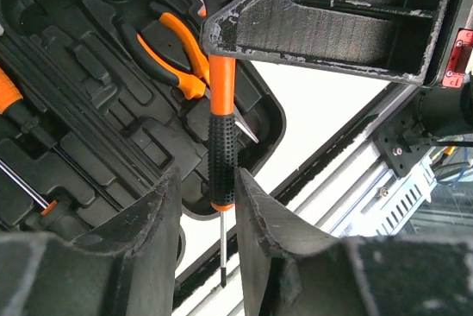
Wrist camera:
Which side of the image, left or right, is farther from the tool case located at [126, 126]? Return JSON.
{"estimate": "right"}
Which has less clearance from the photo's bottom edge, the slim black-and-orange screwdriver located at [223, 148] or the pliers located at [193, 86]? Return JSON.
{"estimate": "the slim black-and-orange screwdriver"}
To tow the tool case located at [126, 126] toward the nearer side edge of the picture, do you pull it left? Return JSON.
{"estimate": "yes"}
Which statement about distance from the camera is false: the slim black-and-orange screwdriver located at [223, 148] is nearer or the pliers located at [193, 86] is nearer? Return JSON.
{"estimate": "the pliers is nearer"}
Leaving out the nearer of the slim black-and-orange screwdriver located at [223, 148] and the pliers located at [193, 86] to the camera, is the slim black-and-orange screwdriver located at [223, 148] the one left? Return JSON.
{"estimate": "no"}
If a loop walks image rows from top to bottom, which of the slim black-and-orange screwdriver located at [223, 148] or the pliers located at [193, 86] does it hit first? Return JSON.
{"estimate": "the pliers"}
